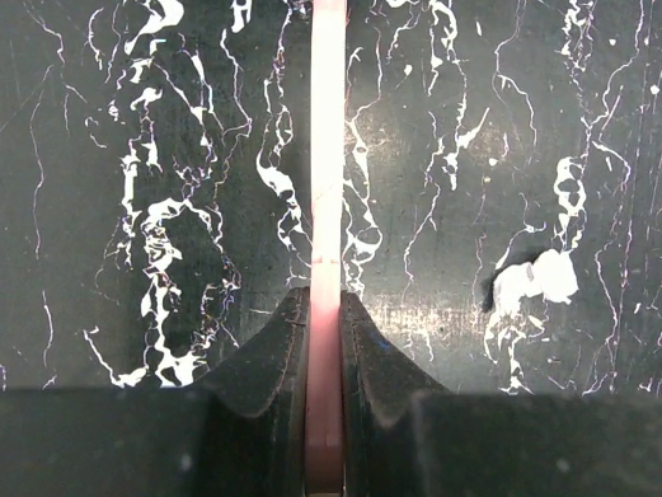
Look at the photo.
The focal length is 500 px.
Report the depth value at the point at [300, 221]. 35.5 cm.
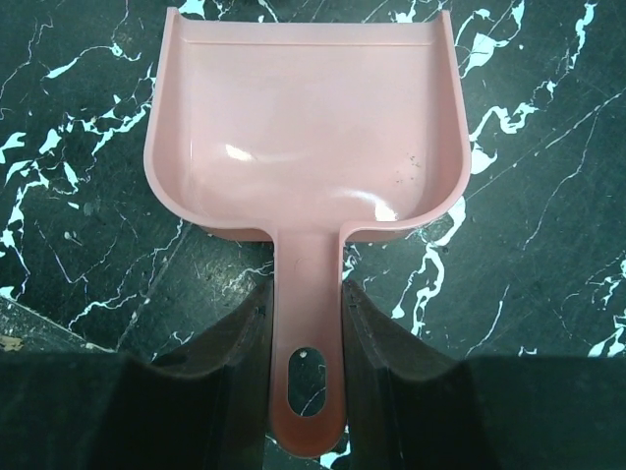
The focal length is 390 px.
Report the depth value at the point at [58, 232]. 20.9 cm.
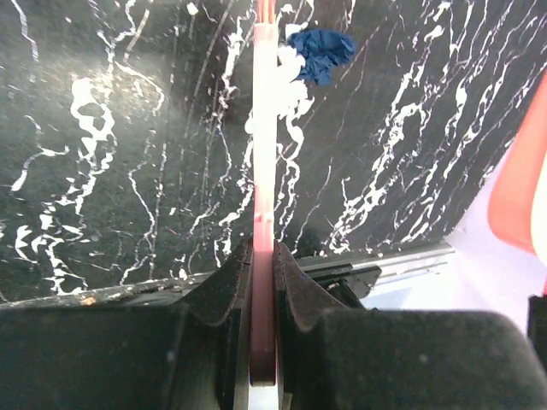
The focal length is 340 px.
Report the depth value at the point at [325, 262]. 47.3 cm.
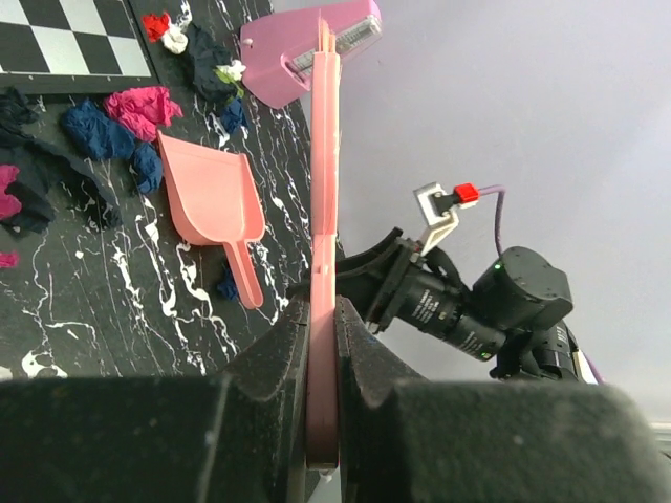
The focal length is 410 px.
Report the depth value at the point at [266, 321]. 55.1 cm.
